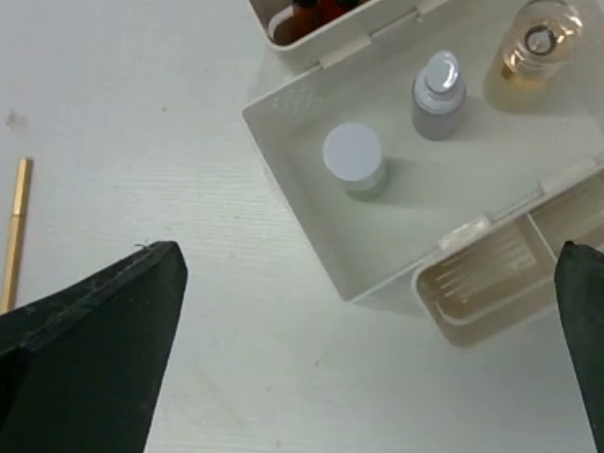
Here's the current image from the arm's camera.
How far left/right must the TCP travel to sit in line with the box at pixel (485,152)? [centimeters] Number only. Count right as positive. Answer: 7.9
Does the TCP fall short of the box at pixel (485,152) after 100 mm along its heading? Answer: Yep
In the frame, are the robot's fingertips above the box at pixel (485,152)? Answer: Nope
